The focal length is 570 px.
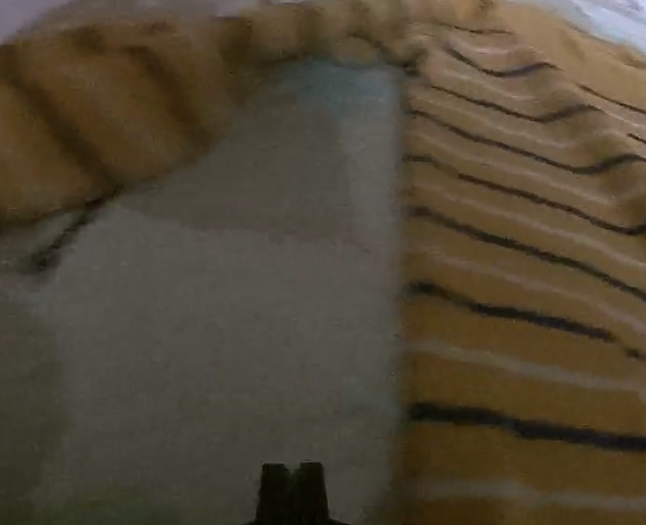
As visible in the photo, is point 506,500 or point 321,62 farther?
point 321,62

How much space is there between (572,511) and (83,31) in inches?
10.68

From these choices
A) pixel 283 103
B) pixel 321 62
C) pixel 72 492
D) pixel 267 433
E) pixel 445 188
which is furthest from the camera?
pixel 321 62

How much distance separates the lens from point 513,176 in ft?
0.812

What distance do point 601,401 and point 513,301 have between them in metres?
0.045

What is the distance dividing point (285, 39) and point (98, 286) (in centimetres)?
13.9

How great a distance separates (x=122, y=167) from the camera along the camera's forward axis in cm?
18.8

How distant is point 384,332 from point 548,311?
0.060 m

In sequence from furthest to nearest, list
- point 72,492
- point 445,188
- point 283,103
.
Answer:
point 283,103 → point 445,188 → point 72,492

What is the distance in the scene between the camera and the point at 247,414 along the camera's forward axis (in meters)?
0.150

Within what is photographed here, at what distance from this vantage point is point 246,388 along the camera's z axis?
155 millimetres

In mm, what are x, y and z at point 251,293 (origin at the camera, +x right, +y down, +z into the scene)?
(-22, 9, 176)

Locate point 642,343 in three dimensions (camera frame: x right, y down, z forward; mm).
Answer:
(121, 27, 189)

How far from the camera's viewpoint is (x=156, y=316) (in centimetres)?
16.4

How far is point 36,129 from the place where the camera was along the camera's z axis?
0.186m

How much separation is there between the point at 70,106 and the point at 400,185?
0.437 ft

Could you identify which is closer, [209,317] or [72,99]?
[209,317]

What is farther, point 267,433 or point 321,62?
point 321,62

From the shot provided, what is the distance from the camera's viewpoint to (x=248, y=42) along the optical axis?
8.94 inches

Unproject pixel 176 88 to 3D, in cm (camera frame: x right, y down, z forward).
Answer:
(-5.4, -6.6, 20.3)

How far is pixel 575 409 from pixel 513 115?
178mm

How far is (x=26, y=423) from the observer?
0.136 metres

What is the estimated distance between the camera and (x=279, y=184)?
0.706 ft
